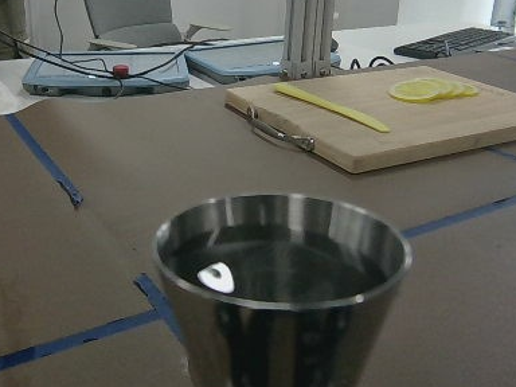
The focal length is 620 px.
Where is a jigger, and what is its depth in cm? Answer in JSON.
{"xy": [274, 352], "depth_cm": 16.2}
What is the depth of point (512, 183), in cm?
55.1
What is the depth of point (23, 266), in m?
0.402
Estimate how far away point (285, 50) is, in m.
0.832
